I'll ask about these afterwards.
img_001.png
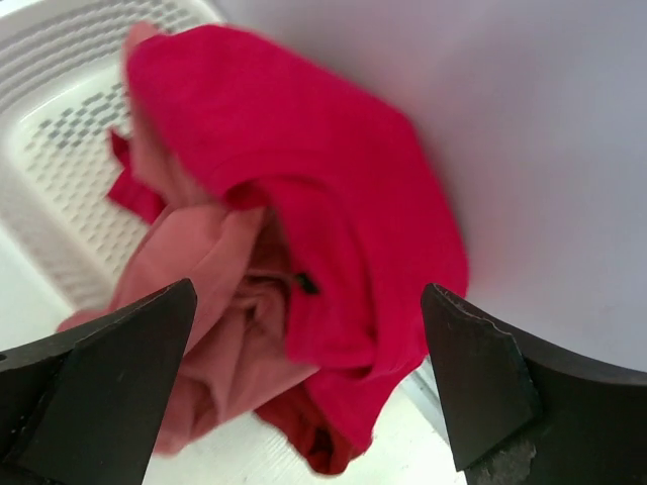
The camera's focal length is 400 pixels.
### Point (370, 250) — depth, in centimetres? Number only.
24

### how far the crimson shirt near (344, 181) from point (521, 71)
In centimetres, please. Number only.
11

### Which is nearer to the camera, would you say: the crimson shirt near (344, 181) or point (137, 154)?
crimson shirt near (344, 181)

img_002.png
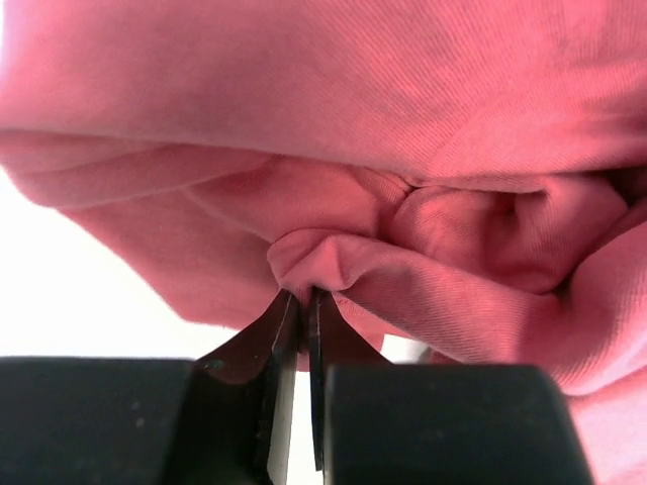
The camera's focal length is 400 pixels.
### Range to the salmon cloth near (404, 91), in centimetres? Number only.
9

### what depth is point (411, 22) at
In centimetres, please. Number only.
8

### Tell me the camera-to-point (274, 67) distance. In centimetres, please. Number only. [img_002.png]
9

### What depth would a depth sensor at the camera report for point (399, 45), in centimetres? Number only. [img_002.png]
9

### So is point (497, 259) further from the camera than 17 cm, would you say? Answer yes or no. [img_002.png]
no

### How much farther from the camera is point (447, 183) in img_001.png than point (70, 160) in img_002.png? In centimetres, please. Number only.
18

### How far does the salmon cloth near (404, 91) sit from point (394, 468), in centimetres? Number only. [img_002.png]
8

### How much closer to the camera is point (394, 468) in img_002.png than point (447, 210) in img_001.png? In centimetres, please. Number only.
25

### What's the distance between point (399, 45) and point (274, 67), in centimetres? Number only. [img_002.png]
3

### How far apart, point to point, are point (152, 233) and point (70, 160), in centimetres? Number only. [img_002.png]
4

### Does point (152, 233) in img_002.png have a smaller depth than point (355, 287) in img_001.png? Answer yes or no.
yes

